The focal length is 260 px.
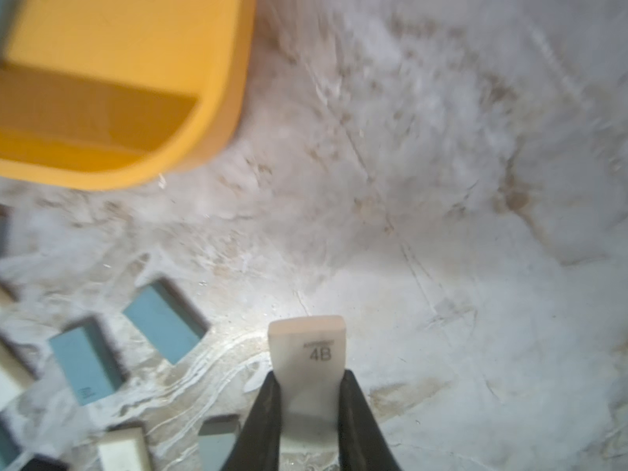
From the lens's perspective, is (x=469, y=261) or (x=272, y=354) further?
(x=469, y=261)

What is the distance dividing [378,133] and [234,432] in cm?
19.4

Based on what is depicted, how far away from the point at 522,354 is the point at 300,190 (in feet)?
0.58

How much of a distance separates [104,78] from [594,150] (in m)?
0.29

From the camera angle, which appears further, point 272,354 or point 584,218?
point 584,218

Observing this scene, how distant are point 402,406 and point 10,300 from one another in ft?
0.84

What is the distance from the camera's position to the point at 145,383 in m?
0.17

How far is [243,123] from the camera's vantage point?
0.15 m

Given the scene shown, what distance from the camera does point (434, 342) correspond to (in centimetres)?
17.4

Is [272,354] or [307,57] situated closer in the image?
[272,354]

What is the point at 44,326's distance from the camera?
164mm

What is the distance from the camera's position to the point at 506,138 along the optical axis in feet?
0.52

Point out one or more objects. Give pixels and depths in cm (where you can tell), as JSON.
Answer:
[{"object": "white eraser", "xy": [308, 338], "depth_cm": 8.6}, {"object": "yellow storage box", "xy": [102, 163]}]

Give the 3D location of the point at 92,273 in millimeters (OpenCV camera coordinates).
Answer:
(-136, 22, 160)

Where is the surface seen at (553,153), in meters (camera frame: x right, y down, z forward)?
(0.144, -0.046, 0.161)

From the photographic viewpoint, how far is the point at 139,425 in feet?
0.57

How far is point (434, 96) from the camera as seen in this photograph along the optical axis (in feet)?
0.51

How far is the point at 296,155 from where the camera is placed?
155 millimetres
